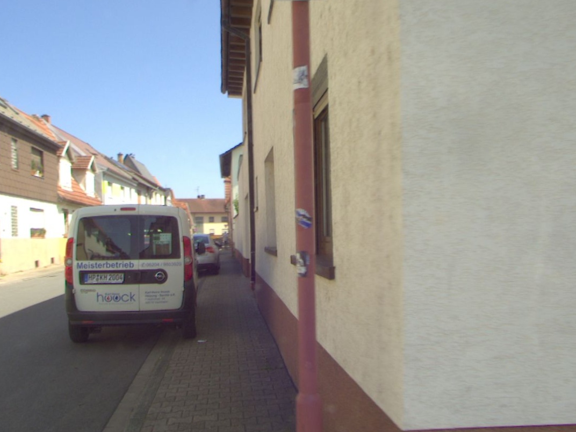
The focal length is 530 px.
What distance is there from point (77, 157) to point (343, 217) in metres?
34.8

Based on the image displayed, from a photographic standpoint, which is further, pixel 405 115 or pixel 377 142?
pixel 377 142

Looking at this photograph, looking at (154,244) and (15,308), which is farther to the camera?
(15,308)

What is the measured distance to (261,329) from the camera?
771 cm

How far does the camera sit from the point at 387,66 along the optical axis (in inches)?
91.0

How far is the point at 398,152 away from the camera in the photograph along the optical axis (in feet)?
7.17

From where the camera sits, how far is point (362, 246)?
274cm

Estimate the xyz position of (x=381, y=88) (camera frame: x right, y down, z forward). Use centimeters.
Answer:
(41, -53, 238)

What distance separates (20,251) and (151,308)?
17.4 meters

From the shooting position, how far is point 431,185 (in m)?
2.11

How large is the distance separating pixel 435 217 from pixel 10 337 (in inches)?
282

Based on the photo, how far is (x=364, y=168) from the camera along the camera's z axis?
2.68m

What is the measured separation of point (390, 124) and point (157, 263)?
16.7 feet

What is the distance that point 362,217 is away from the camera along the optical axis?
2.74 metres

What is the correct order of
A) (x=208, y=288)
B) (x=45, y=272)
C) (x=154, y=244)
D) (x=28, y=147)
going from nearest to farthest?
(x=154, y=244) < (x=208, y=288) < (x=45, y=272) < (x=28, y=147)

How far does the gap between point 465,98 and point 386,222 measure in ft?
1.90

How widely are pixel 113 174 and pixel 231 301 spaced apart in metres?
30.1

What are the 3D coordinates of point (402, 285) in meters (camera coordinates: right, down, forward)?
(0.45, 0.27, 2.14)

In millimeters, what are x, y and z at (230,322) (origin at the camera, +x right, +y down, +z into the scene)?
(-926, 1663, 8430)

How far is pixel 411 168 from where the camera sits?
6.94 ft

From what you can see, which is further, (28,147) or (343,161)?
(28,147)

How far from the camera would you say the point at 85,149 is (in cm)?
3957

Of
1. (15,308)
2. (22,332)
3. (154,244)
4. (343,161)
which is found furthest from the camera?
(15,308)
